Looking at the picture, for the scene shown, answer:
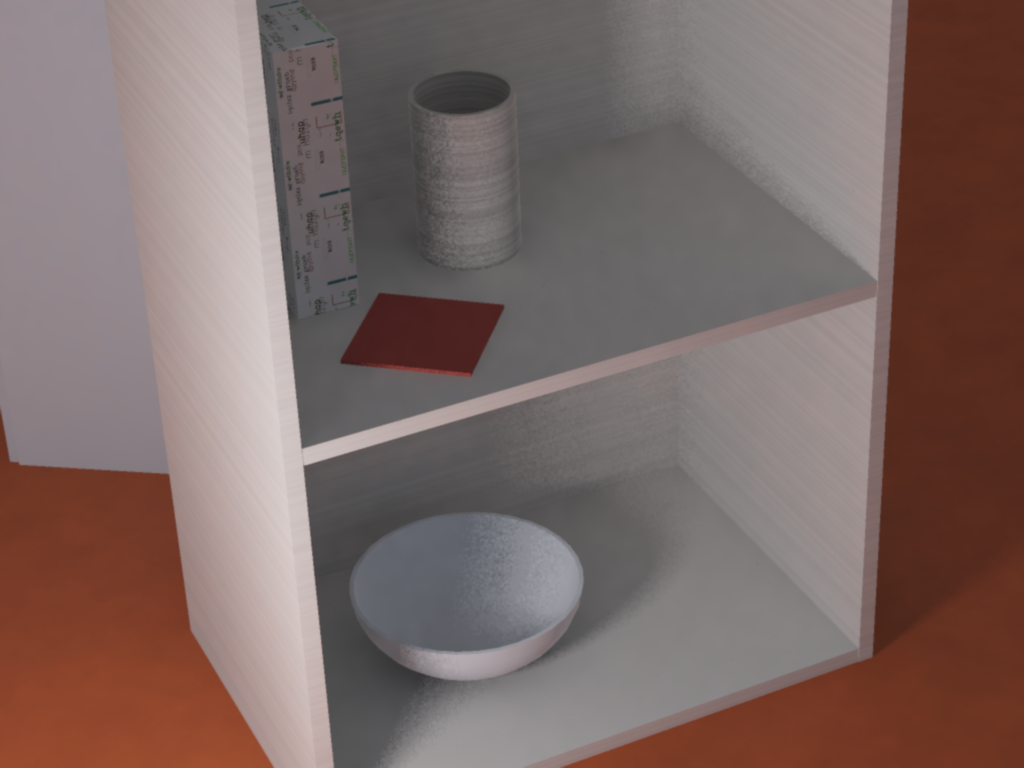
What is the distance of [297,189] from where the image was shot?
1.45 metres

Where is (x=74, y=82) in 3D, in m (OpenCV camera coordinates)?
(-0.311, -0.214, 1.723)

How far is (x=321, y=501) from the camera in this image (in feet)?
5.67

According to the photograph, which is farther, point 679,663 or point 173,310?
point 679,663

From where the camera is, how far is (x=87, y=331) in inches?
72.36

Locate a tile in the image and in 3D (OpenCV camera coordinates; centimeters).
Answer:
(423, 334), at (-5.4, -3.0, 147.2)

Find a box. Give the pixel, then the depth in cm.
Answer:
(308, 158), 144.4 cm

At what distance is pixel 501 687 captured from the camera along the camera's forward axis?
1.65 metres

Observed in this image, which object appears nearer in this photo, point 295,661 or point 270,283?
point 270,283

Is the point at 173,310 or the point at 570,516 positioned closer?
the point at 173,310

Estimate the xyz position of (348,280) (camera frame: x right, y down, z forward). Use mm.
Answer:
(-101, -64, 1498)

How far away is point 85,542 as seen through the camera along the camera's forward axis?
182.6 centimetres

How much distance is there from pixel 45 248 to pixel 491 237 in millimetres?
430

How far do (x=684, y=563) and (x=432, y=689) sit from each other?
0.733 feet

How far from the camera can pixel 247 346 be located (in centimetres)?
137.9

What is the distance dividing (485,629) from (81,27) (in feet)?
1.66

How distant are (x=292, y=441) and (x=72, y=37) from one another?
0.47 m

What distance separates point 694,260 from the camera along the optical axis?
1.54 m

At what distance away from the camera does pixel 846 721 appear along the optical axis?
5.321 feet
